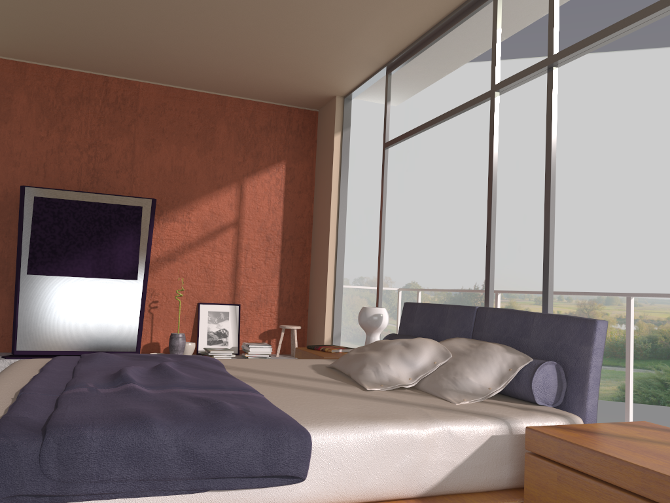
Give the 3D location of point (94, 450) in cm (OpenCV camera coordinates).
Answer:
(-65, 54, 157)

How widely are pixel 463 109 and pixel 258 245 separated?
310cm

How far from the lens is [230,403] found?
200 centimetres

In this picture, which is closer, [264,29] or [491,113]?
[491,113]

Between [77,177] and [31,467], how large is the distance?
495 centimetres

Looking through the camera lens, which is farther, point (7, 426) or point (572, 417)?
point (572, 417)

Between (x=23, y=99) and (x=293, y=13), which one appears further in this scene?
(x=23, y=99)

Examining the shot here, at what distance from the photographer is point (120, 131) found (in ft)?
20.0

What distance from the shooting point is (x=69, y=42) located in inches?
209

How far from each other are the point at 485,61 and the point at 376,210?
7.22 metres

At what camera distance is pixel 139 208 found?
5741 millimetres

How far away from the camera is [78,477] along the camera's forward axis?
5.07 ft

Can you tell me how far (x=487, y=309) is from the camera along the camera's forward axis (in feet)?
10.1

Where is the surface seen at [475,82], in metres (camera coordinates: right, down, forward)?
(5.54, -6.65, 22.89)

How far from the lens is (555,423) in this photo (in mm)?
2180

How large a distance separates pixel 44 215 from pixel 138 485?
450 centimetres

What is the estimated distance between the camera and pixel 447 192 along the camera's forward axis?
22.9m

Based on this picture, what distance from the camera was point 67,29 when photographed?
5036 millimetres

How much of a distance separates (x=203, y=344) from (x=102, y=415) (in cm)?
457

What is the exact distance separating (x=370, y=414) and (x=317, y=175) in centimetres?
495

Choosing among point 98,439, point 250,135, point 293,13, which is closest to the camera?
point 98,439

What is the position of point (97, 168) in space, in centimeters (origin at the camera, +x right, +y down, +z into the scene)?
(-245, -85, 599)

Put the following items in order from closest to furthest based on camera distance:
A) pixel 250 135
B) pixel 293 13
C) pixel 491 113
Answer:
1. pixel 491 113
2. pixel 293 13
3. pixel 250 135
